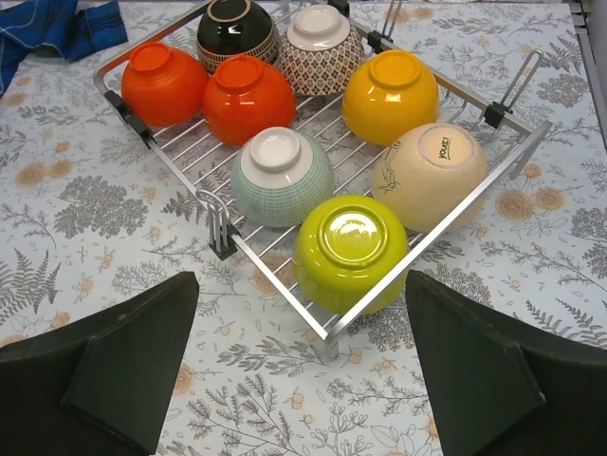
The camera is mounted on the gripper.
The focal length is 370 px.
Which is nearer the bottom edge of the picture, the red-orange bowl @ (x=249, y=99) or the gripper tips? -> The gripper tips are nearer the bottom of the picture than the red-orange bowl @ (x=249, y=99).
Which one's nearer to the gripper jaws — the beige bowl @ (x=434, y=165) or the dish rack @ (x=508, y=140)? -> Closest is the beige bowl.
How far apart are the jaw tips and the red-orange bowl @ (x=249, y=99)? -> The gap is 11.8 inches.
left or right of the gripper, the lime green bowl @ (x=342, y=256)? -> Pretty sure it's right.
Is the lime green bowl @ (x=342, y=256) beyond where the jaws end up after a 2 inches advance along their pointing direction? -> Yes
